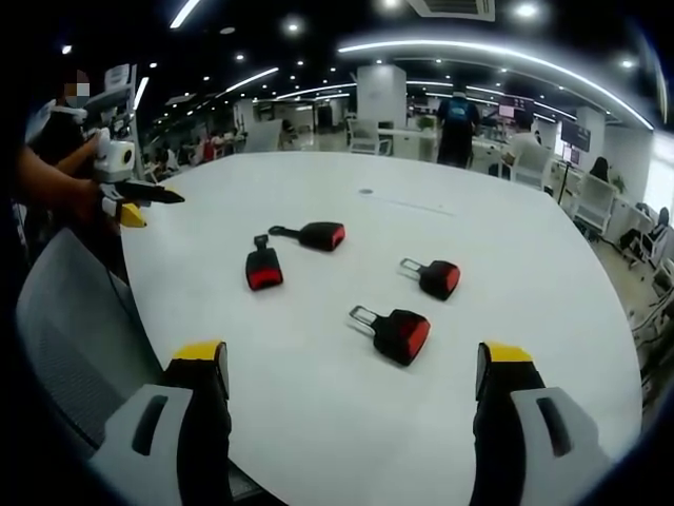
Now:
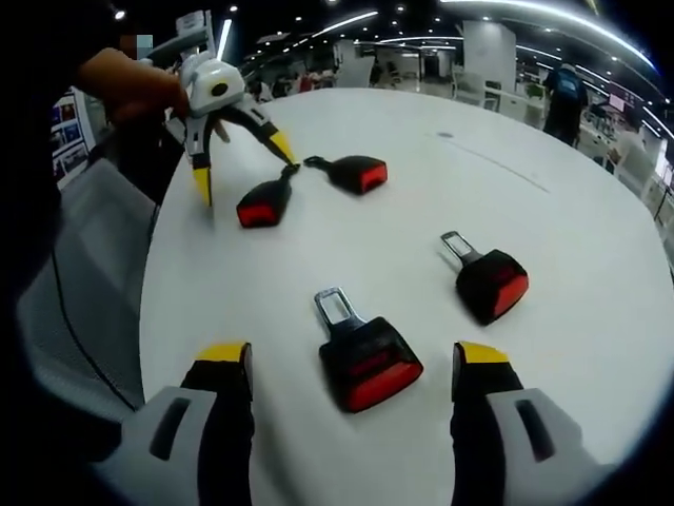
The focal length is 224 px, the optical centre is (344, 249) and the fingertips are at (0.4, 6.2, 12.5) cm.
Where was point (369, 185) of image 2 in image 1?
[335, 243]
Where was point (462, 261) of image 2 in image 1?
[419, 273]
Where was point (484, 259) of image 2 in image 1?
[430, 267]
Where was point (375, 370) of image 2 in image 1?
[412, 328]
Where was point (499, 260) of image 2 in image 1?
[439, 264]
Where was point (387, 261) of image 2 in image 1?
[374, 286]
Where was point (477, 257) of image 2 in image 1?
[426, 268]
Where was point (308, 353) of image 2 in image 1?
[366, 349]
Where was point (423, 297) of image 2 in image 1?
[405, 297]
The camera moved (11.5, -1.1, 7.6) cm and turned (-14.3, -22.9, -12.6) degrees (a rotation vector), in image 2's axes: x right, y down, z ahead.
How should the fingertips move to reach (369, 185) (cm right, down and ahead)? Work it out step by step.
Same point in image 1: (335, 243)
Lens distortion: small
Corrected for the turn = (335, 243) rotated by (14.3, 22.9, 12.6) degrees = (438, 191)
Shift in x = 438 - 369 = 69 px
Pixels from centre = 438 - 344 = 94 px
Depth = (focal length · move right - pixels from centre · move ahead) / shift = (224 · 11.5 - 94 · 7.6) / 69 = (2576 - 714.4) / 69 = 1861.6 / 69 = 27.0 cm
Right of the camera ≈ 3.1 cm
Down from the camera ≈ -8.0 cm
From the fingertips = (right, down, depth) - fingertips = (3.1, -8.0, 27.0) - (0.4, 6.2, 12.5) = (2.7, -14.2, 14.5) cm
Between the fingers? no
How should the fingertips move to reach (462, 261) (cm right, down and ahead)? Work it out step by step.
Same point in image 1: (419, 273)
Lens distortion: too large to triangulate
Depth by eye ≈ 16.5 cm
Right of the camera ≈ 9.8 cm
Down from the camera ≈ 1.0 cm
From the fingertips = (right, down, depth) - fingertips = (9.8, 1.0, 16.5) - (0.4, 6.2, 12.5) = (9.4, -5.2, 4.0) cm
Between the fingers? no
